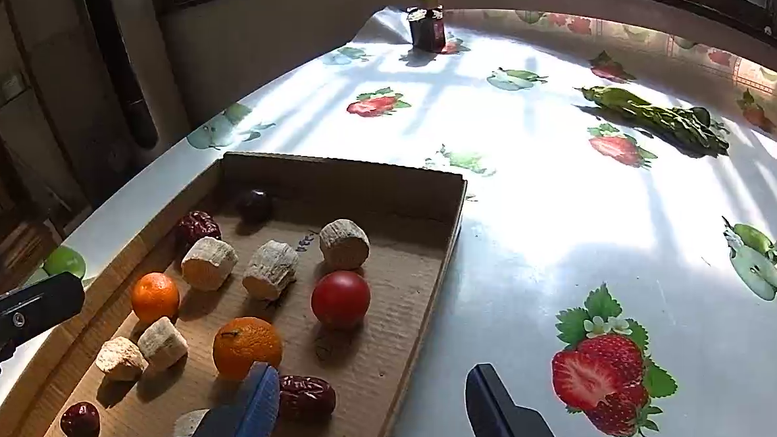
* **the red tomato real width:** 3 cm
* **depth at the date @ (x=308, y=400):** 17 cm
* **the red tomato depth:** 20 cm
